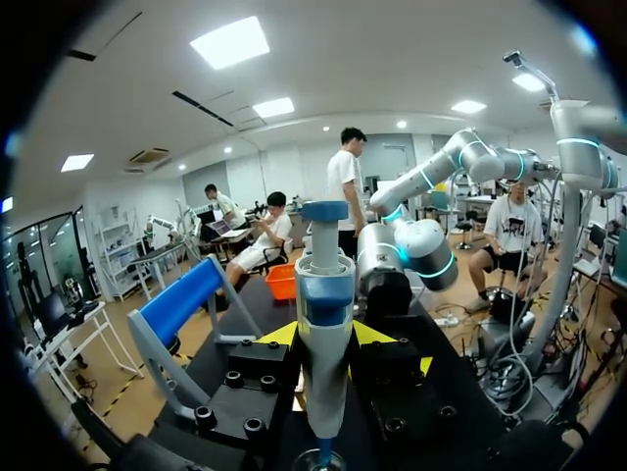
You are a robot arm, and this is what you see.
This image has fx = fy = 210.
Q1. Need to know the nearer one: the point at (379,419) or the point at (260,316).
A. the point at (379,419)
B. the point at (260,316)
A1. A.

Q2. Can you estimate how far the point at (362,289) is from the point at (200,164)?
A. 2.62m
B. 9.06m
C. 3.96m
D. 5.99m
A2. D.

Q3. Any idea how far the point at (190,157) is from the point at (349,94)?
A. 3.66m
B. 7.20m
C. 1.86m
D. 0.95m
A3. A.

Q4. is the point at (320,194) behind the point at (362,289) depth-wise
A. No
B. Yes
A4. B.

